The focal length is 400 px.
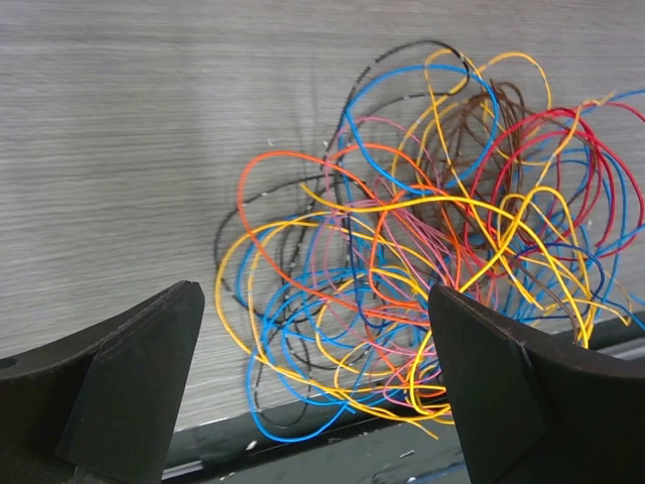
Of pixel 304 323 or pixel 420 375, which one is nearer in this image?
pixel 304 323

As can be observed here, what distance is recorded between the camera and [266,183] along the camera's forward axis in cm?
23.6

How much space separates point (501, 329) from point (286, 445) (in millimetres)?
242

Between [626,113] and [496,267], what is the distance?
0.584ft

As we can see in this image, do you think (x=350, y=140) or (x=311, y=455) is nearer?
(x=350, y=140)

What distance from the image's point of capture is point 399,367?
0.298 meters

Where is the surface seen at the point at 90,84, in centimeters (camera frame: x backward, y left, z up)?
(-19.5, 11.6, 8.0)

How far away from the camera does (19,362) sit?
0.243 ft

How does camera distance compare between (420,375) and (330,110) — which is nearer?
(330,110)

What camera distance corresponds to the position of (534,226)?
31.4 cm

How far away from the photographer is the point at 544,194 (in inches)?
12.30

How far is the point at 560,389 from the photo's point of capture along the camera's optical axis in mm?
69

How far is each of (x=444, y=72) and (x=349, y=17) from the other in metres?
0.074

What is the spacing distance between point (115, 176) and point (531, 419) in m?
0.211

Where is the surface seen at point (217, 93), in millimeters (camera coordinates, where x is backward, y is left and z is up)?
(-216, 58, 83)

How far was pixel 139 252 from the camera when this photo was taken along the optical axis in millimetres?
219

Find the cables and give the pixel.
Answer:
[433, 232]

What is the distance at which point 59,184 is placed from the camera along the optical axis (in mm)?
199
